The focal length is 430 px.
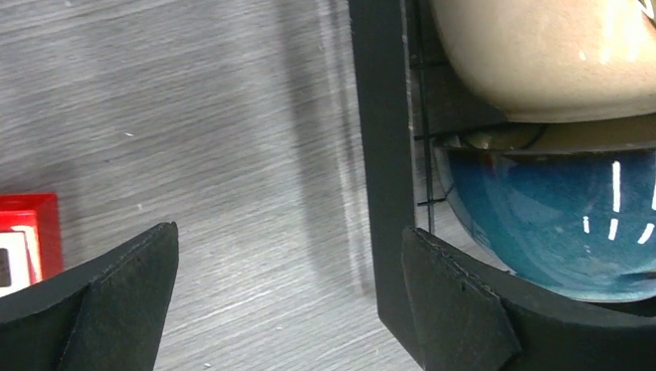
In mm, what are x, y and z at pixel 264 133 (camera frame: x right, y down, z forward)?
(-33, -27, 219)

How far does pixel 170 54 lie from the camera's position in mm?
198

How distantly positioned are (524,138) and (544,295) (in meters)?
0.101

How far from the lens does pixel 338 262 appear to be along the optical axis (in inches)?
9.73

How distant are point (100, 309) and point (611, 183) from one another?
0.485ft

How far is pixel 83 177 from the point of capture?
7.71 inches

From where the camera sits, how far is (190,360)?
0.759 feet

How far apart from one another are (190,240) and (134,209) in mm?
32

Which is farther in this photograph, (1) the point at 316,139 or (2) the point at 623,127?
(1) the point at 316,139

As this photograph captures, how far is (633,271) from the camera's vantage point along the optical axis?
0.506ft

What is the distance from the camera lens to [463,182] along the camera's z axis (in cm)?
17.6

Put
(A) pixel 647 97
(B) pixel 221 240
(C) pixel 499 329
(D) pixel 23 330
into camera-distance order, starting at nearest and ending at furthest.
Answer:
(D) pixel 23 330, (C) pixel 499 329, (A) pixel 647 97, (B) pixel 221 240

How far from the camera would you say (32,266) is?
16.8 cm

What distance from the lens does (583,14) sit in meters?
0.138

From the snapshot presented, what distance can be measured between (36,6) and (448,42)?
0.584 ft

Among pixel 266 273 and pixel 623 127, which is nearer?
pixel 623 127

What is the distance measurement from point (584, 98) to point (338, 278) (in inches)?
5.95

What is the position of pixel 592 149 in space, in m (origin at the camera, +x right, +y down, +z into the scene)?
(0.083, -0.011, 0.141)

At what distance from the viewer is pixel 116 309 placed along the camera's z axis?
9.5cm

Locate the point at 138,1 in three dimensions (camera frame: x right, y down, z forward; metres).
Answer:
(-0.087, -0.084, 0.189)

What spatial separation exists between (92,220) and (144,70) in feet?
0.253

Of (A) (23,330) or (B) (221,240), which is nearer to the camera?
(A) (23,330)

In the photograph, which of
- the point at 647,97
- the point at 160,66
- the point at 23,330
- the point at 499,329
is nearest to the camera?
the point at 23,330
